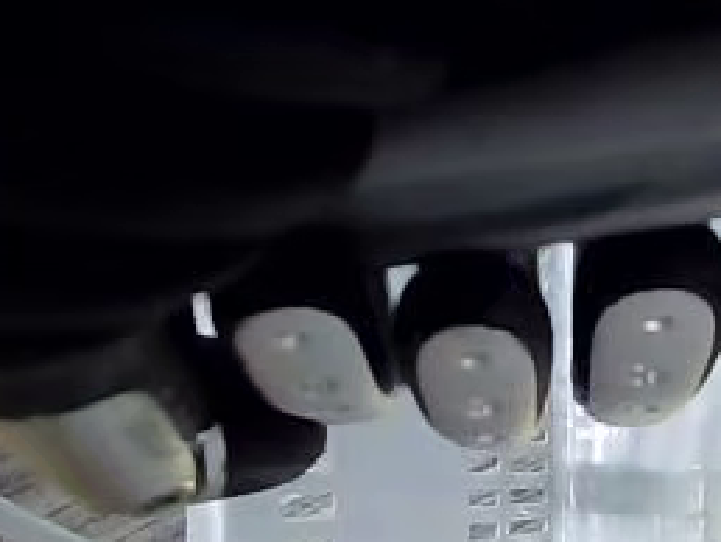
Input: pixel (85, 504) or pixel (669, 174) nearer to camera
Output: Pixel (669, 174)
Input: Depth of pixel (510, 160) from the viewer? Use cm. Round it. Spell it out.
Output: Seven centimetres
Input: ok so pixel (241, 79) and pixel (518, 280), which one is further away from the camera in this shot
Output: Pixel (518, 280)
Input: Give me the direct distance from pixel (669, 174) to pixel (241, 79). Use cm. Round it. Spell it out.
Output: Three centimetres
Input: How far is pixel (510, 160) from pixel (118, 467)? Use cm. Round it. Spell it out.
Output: Five centimetres
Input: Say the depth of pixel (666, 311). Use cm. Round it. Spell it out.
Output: Eight centimetres
